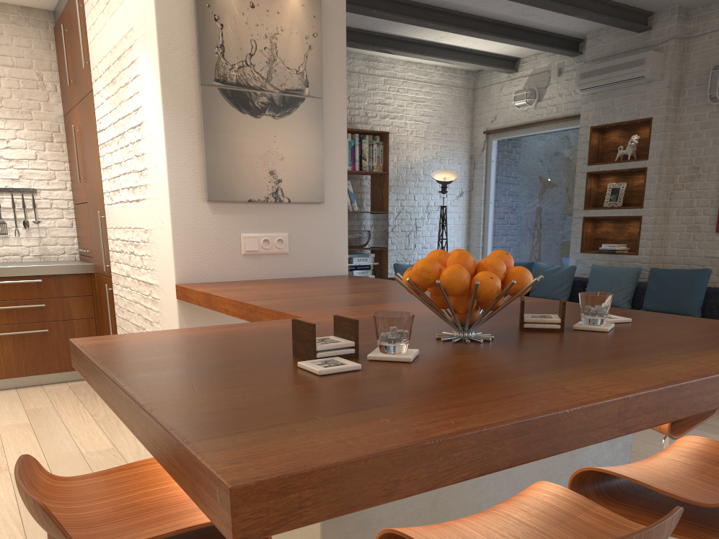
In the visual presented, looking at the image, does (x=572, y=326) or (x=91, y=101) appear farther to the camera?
(x=91, y=101)

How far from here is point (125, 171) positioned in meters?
3.78

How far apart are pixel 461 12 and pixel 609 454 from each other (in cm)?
526

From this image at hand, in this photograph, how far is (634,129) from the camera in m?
6.52

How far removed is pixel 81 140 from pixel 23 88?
0.83 metres

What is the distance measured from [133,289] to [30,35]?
2.57 meters

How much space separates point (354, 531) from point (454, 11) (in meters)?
5.68

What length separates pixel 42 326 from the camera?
474cm

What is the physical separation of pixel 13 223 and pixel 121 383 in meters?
4.69

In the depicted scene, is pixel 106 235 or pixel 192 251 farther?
pixel 106 235

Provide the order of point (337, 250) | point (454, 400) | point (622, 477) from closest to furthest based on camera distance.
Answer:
point (454, 400)
point (622, 477)
point (337, 250)

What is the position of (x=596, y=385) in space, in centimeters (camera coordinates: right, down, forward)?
(42, 21, 111)

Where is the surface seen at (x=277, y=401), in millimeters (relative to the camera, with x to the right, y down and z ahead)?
(-136, 215, 1015)

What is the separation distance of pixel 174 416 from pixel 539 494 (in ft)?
2.41

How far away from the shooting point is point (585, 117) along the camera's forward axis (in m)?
6.80

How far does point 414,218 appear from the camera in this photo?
8057 millimetres

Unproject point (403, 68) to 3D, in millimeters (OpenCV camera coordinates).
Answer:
(509, -2288, 7837)

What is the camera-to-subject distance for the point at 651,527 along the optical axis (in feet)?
2.85

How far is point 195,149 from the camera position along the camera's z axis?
3.16m

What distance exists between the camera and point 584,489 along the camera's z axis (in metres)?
1.39

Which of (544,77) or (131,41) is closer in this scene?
(131,41)

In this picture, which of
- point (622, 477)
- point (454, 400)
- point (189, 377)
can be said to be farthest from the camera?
point (622, 477)

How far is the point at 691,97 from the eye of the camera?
6043mm
